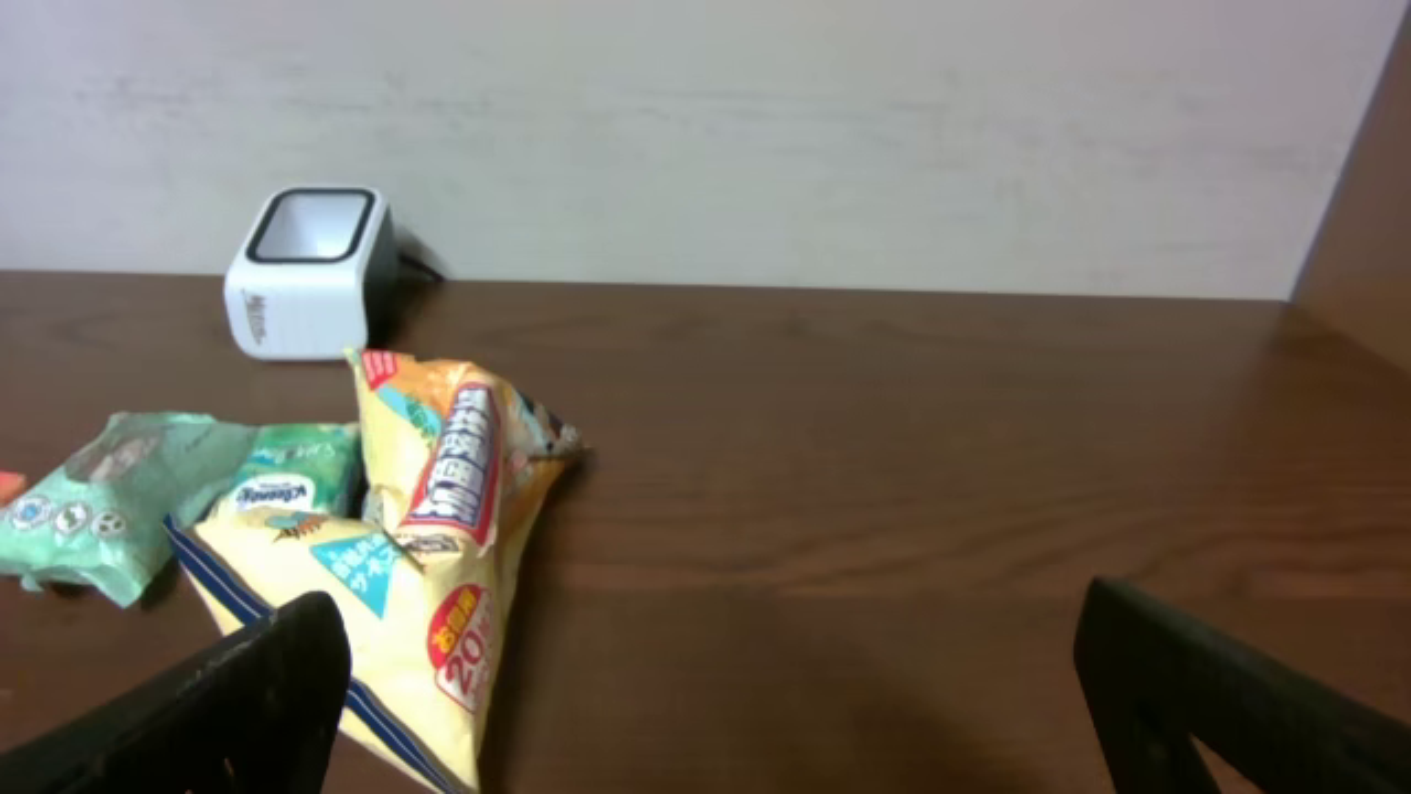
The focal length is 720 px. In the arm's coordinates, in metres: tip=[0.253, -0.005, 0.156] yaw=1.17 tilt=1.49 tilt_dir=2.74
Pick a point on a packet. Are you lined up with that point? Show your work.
Packet: at (80, 528)
Going straight down, the gripper lands: below the picture
Error right in the picture ≈ -0.251 m
Error up in the picture ≈ 0.159 m
Picture right, in the arm's axes = (cos(yaw), sin(yaw)) = (cos(1.17), sin(1.17)) = (0.390, 0.921)
Picture up, in the arm's axes = (-sin(yaw), cos(yaw)) = (-0.921, 0.390)
Move = error right × picture right + error up × picture up = -0.251 × (0.390, 0.921) + 0.159 × (-0.921, 0.390) = (-0.244, -0.169) m
Target = tip + move = (0.253, -0.005) + (-0.244, -0.169) = (0.009, -0.174) m
Length of the move = √((-0.244)² + (-0.169)²) = 0.297 m
Lined up (within 0.02 m)? 0.297 ≥ 0.02, so no
